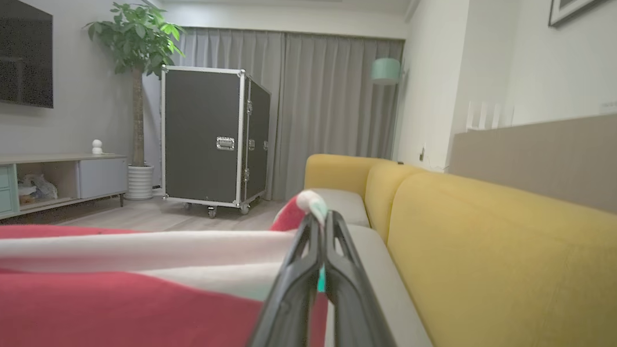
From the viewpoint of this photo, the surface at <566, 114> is 1.073 m away.
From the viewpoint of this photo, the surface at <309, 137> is 3.518 m away.
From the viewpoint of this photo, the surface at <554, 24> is 1.174 m away.
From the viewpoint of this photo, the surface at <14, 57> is 1.999 m away.
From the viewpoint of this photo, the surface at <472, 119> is 1.488 m away.
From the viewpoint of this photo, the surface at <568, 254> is 0.372 m away.
